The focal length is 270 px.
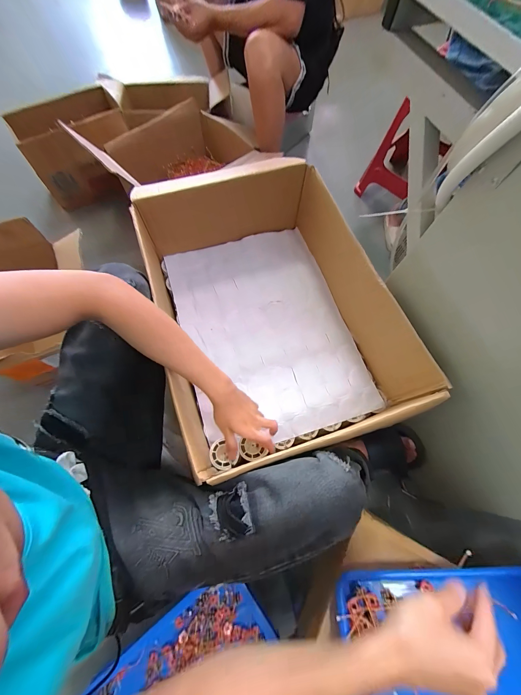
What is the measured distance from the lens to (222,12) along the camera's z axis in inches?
29.84

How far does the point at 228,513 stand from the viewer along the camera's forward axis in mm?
346

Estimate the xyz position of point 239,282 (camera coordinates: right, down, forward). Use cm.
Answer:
(-5.6, -17.0, 69.6)

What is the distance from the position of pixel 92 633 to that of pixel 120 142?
136.5 cm

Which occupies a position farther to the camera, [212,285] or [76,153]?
[76,153]

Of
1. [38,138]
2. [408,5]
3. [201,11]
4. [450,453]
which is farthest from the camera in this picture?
[38,138]

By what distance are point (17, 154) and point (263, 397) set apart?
6.521 feet

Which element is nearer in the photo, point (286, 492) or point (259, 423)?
point (286, 492)

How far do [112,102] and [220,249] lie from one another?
0.880m

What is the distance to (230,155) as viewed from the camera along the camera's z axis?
1164mm

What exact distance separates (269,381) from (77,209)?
1163mm

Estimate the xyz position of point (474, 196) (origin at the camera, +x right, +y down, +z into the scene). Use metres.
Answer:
(0.312, -0.219, 0.386)

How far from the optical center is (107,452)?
0.512 metres

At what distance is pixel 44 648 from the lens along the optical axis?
7.22 inches

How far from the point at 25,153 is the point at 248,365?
1158 mm

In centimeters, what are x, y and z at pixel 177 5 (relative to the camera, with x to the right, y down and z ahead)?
(-25.4, -105.3, 81.7)

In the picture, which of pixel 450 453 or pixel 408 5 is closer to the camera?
pixel 408 5

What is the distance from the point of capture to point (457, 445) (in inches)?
22.64

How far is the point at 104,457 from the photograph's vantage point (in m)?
0.506

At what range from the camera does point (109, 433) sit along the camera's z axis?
0.522 m

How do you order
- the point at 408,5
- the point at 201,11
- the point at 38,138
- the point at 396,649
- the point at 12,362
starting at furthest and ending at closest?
the point at 38,138 > the point at 201,11 > the point at 12,362 > the point at 408,5 > the point at 396,649

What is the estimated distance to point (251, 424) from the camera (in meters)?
0.466

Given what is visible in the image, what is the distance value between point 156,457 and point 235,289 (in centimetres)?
43.1
